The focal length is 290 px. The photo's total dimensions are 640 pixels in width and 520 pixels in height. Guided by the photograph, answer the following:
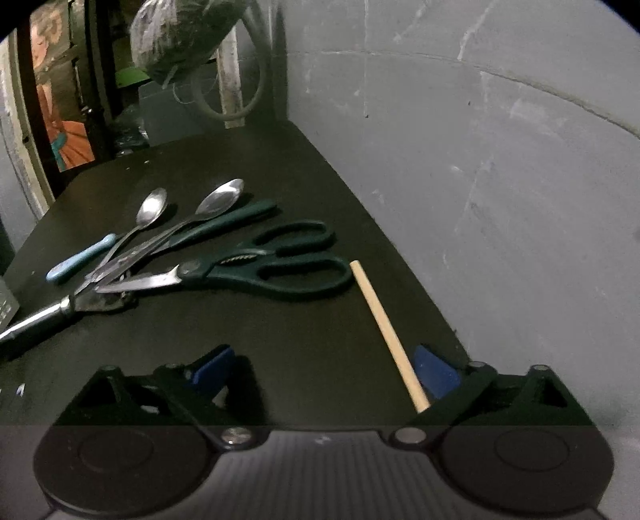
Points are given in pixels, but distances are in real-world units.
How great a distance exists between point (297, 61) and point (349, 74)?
0.799 ft

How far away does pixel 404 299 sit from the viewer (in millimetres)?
193

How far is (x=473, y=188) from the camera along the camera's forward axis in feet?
0.43

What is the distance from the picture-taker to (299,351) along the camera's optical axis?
6.56 inches

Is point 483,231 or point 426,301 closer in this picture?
point 483,231

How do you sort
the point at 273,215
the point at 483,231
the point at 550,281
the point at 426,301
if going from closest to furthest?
1. the point at 550,281
2. the point at 483,231
3. the point at 426,301
4. the point at 273,215

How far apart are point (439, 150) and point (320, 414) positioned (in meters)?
0.16

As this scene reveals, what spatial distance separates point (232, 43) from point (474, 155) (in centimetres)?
77.2

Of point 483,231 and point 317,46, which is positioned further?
point 317,46

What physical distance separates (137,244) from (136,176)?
0.22 meters

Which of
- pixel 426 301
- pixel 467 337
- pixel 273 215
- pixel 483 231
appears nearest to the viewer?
pixel 483 231

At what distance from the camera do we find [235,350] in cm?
16.7

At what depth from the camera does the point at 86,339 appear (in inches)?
6.53

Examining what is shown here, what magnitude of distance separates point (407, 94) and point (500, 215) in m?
0.10

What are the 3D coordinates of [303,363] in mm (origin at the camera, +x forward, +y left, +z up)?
(161, 11, -49)

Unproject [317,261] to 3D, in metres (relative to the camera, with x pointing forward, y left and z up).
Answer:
(0.207, 0.004, 0.009)

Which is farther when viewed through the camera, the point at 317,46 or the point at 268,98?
the point at 268,98

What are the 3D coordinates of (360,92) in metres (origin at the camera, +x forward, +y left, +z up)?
(0.223, -0.033, 0.160)

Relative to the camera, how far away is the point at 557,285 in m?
0.09

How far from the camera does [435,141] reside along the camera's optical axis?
152 mm

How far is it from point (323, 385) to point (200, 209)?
0.21m

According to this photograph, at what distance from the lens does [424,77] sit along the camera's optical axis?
0.453 feet

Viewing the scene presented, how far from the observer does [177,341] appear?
17.0 cm
